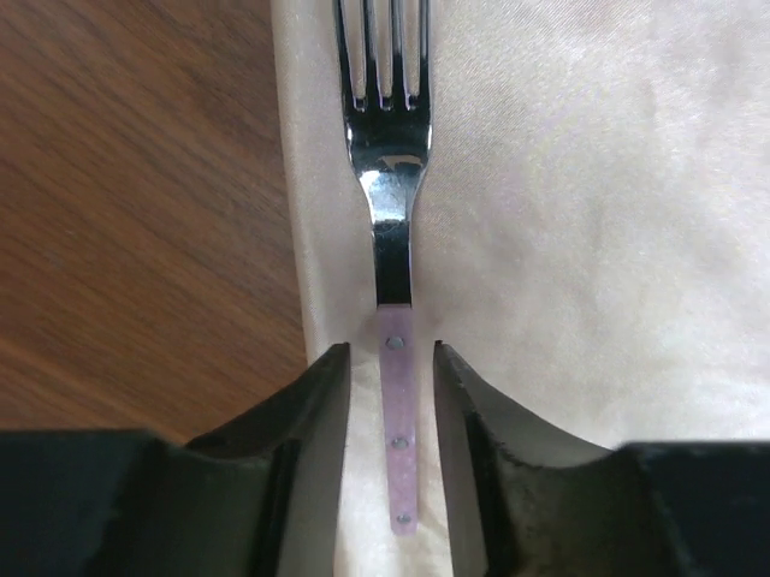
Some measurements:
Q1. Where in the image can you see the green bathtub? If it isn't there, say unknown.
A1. unknown

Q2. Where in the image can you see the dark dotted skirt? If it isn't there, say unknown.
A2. unknown

Q3. Find the handle and give the pixel. If it isn't there, say unknown.
A3. (397, 445)

